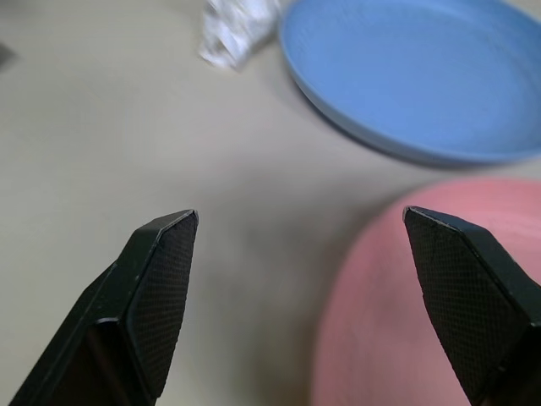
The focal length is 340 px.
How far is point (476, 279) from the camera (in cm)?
6.7
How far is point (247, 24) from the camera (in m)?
0.218
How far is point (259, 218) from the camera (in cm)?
16.4
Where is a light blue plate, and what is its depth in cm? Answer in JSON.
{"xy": [433, 80], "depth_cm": 23.4}
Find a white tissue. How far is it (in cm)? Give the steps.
Position in the image: (237, 25)
Opposite edges: (203, 34), (272, 34)
Apparent span = 272 - 203 = 69 px
Actual span ≈ 4.8 cm
Distance from the camera = focal length × actual span / apparent span = 340 × 4.8 / 69 = 23.7 cm
